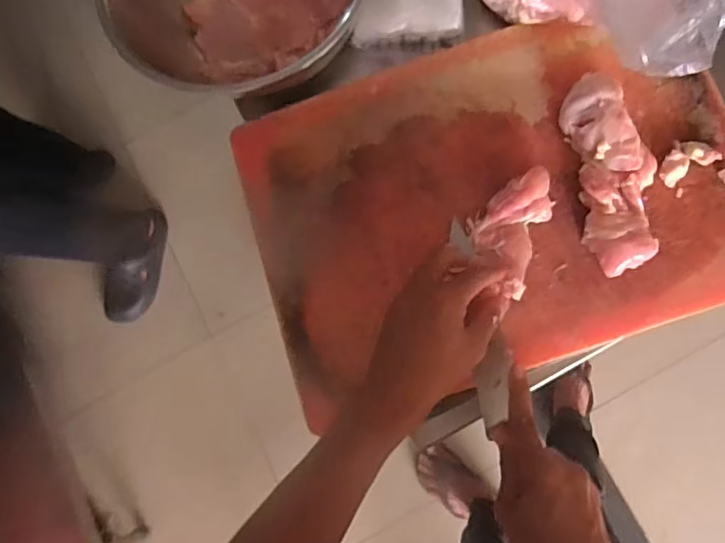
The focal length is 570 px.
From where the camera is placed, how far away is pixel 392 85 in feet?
1.876

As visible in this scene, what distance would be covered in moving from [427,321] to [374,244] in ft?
0.407

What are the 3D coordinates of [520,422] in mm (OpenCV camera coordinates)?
(137, 129, 480)

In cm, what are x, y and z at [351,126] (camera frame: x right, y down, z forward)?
(-1.0, -14.8, 57.2)

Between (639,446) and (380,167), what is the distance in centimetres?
115.7

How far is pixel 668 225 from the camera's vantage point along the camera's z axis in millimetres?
498

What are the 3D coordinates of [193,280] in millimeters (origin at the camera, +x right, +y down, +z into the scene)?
(-425, 18, 1499)

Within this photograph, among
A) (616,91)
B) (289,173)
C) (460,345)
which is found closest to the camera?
(460,345)

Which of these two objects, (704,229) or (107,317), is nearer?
(704,229)

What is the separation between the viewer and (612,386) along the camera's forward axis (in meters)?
1.346

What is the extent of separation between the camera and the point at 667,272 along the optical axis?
495 millimetres

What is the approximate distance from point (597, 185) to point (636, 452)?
3.620 ft

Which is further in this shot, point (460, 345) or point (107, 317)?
point (107, 317)

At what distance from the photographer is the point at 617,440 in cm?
135.8

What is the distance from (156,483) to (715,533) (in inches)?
52.75

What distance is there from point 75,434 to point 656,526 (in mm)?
1390

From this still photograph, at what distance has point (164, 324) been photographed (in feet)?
4.884

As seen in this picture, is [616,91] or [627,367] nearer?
[616,91]

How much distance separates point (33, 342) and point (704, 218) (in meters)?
1.423

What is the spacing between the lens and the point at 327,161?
1.873ft

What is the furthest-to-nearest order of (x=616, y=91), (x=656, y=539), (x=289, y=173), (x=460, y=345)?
(x=656, y=539)
(x=289, y=173)
(x=616, y=91)
(x=460, y=345)

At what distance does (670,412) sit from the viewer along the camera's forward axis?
4.330 ft

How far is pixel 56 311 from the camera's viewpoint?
4.671 ft
